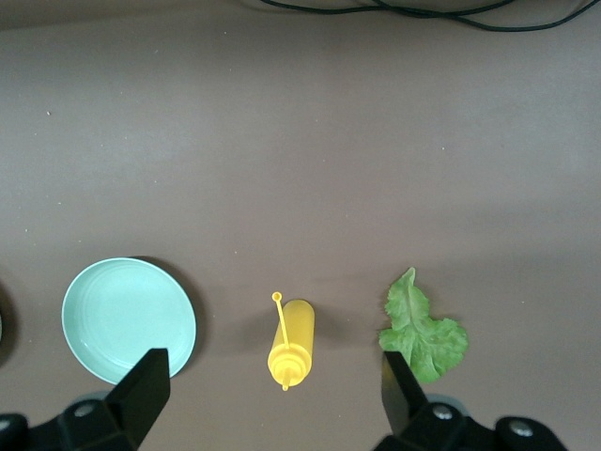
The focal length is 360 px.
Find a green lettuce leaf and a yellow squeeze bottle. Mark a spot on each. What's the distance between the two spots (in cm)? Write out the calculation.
Green lettuce leaf: at (433, 345), depth ≈ 51.5 cm
Yellow squeeze bottle: at (291, 356), depth ≈ 38.4 cm
Difference across the image ≈ 20.0 cm
Depth difference = 51.5 - 38.4 = 13.1 cm
Distance = √(difference across the image² + depth difference²) = √(20.0² + 13.1²) = 23.9 cm
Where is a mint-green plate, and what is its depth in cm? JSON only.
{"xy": [126, 309], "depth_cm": 53.8}
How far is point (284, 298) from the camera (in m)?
0.527
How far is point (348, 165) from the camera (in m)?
0.490
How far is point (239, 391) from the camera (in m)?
0.555
